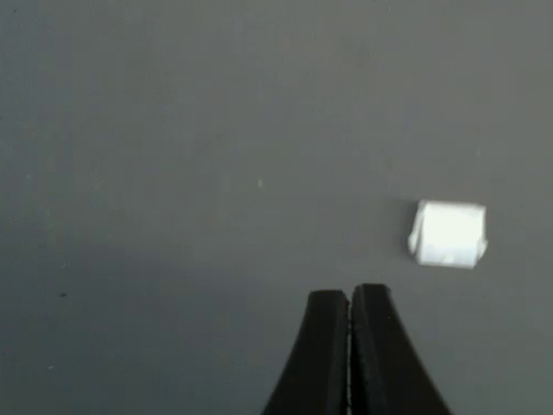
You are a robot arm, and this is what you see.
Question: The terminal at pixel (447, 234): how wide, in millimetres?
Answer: About 29 mm, judging by the image.

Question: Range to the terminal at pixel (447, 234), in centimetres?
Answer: About 27 cm.

